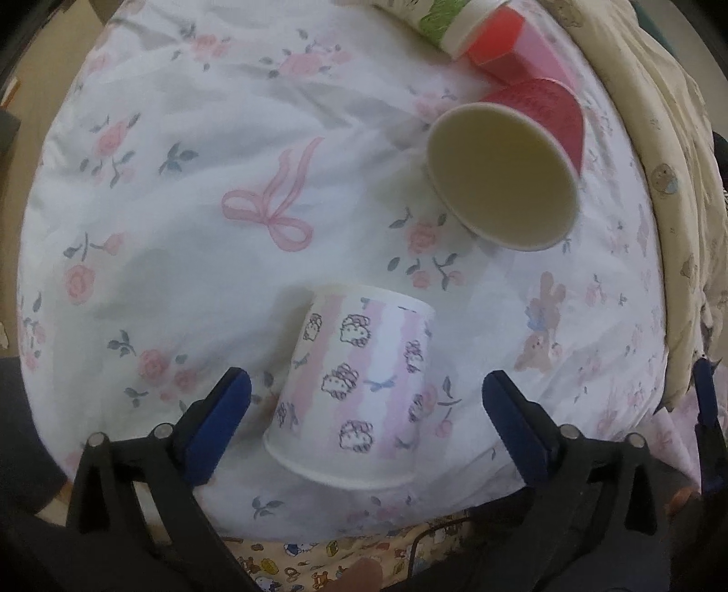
Q1. From the camera, how far is the spot at pixel (565, 109) in cm? No need to be exact. Leave out the unit.
A1. 11

Q2. From the camera, how far is the floral bedsheet at (182, 205) in cm? No need to be exact. Leave out the unit.
A2. 11

Q3. From the camera, how far is the red ribbed cup at (505, 178) in cm? No need to be exact. Leave out the unit.
A3. 11

Q4. From the camera, how far is the spot at pixel (163, 253) in cm? No need to be exact. Leave out the unit.
A4. 11

Q5. From the camera, how far is the spot at pixel (162, 119) in cm? No need to be exact. Leave out the unit.
A5. 10

Q6. From the camera, how far is the spot at pixel (467, 194) in cm? No need to be exact. Leave out the unit.
A6. 14

Q7. Measure the floral bedsheet at (182, 205) to the red ribbed cup at (505, 178), straight line. I need it in cm. No need to be exact. Leave out the unit.
A7. 16

Q8. I'd like the distance from the camera to the spot at pixel (295, 381). I need it in cm. No need to be exact. Leave out the unit.
A8. 10

